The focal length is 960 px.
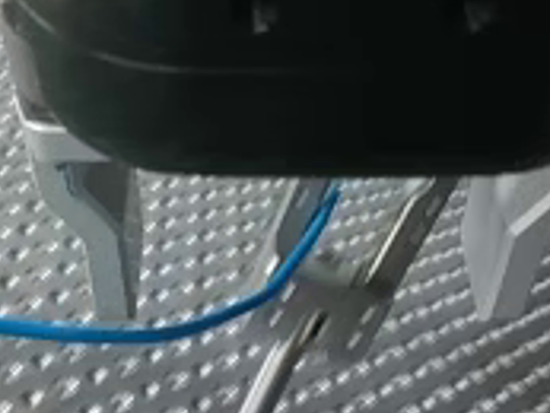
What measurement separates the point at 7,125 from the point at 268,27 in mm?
411

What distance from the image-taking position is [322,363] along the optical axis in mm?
403

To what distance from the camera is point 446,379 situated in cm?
42.8

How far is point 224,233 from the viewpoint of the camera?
1.524 feet

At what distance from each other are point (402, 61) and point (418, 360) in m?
0.36

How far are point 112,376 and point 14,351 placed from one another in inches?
1.42

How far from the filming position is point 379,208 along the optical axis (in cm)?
55.4

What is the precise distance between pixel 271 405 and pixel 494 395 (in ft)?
0.75

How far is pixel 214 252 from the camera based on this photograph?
1.460ft

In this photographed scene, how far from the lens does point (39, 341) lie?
0.34 meters

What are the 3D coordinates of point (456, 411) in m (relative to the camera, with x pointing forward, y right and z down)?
(0.410, 0.076, 0.087)

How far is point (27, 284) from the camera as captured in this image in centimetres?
37.1

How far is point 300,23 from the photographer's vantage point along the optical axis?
8.2 cm

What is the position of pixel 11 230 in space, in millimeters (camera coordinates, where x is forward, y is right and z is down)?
(397, -110, 10)

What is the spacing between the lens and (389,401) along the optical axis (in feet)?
1.30

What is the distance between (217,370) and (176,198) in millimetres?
125

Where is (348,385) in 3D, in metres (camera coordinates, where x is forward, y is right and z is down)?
(0.397, 0.030, 0.074)
